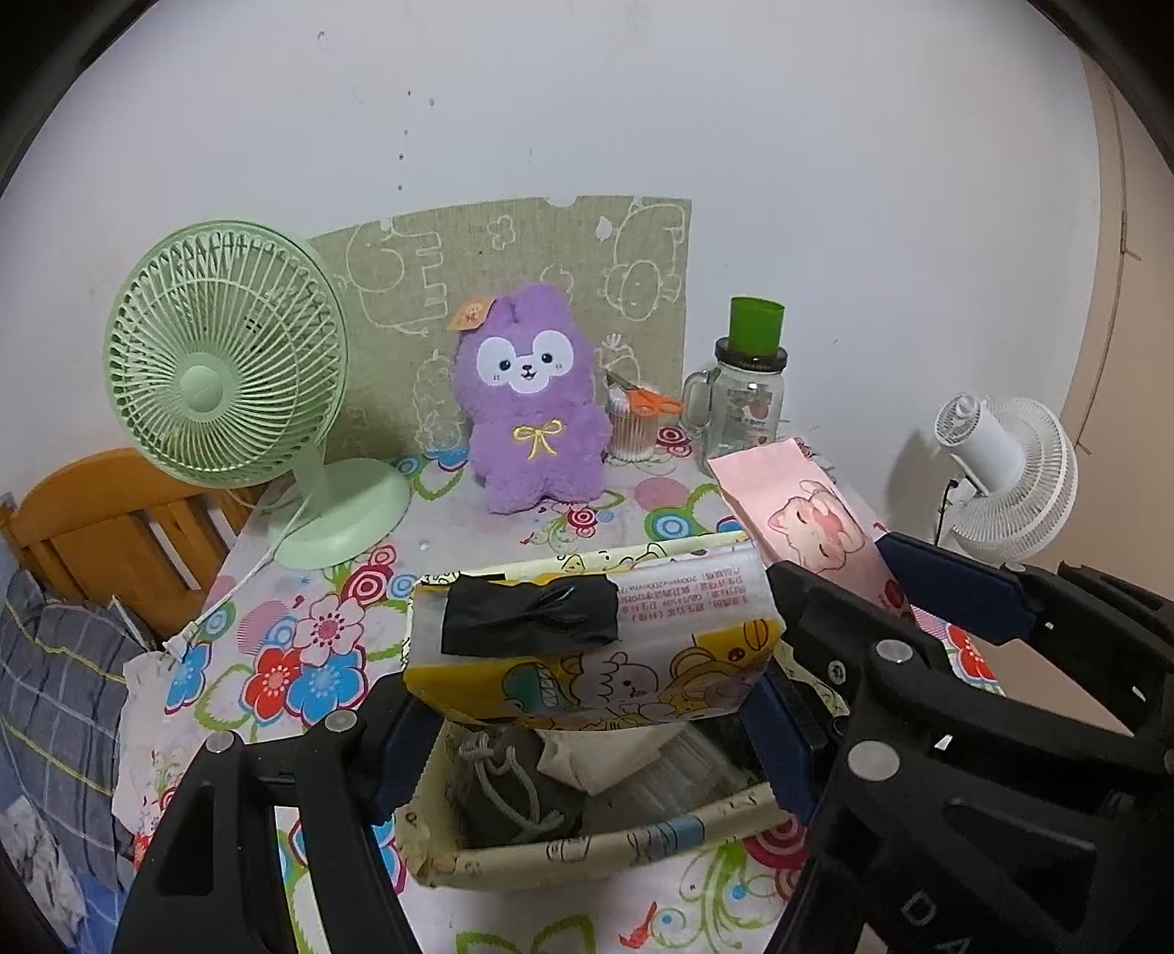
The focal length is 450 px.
> is the plush thinner than 2 inches across
Nope.
> the cream cartoon fabric basket or the plush nearer to camera
Answer in a sentence.
Of the cream cartoon fabric basket and the plush, the lower depth value goes to the cream cartoon fabric basket.
> Work out whether the yellow cartoon tissue pack at (695, 630) or the green fan is the more distant one. Answer in a sentence.
Seen from the camera, of the yellow cartoon tissue pack at (695, 630) and the green fan the further one is the green fan.
> How far is the plush at (523, 382) located from the cream cartoon fabric basket at (425, 823)? (in inches) Answer in a sentence.
The plush at (523, 382) and the cream cartoon fabric basket at (425, 823) sit about 13.8 inches from each other.
